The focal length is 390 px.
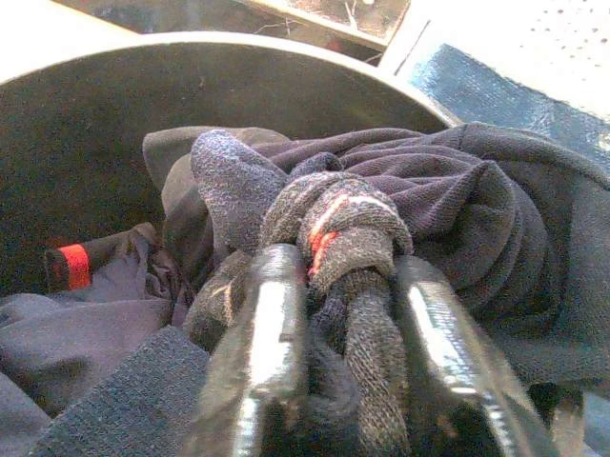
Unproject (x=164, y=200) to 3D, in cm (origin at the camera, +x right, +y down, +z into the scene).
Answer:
(-9.5, -1.9, 25.7)

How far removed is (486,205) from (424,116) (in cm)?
12.9

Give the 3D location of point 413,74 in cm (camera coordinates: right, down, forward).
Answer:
(9.6, -14.0, 35.0)

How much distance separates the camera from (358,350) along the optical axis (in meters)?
0.068

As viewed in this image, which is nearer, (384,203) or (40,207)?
(384,203)

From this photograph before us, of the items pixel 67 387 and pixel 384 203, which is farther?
pixel 67 387

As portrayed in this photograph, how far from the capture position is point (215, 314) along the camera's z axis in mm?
112

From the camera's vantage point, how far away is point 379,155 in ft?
0.480

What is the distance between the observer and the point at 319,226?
0.087m

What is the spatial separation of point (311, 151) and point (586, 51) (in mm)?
188

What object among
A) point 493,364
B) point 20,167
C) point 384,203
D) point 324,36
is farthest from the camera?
point 324,36

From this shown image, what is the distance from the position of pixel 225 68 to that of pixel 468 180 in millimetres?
180

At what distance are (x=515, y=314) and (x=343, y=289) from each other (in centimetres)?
5.9

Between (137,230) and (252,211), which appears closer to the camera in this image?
(252,211)

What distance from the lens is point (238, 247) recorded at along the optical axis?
0.117 meters

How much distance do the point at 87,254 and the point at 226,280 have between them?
0.175 metres

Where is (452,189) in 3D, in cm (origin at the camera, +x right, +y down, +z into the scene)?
(3.9, -1.1, 10.5)

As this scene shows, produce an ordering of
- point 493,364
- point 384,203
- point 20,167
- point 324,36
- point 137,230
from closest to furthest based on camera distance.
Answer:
point 493,364 < point 384,203 < point 20,167 < point 137,230 < point 324,36

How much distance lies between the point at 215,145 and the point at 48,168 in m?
0.158

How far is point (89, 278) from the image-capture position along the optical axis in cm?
24.1

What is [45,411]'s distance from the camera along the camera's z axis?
0.429 ft

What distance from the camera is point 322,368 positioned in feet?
0.214

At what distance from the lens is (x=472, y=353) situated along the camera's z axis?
0.061m
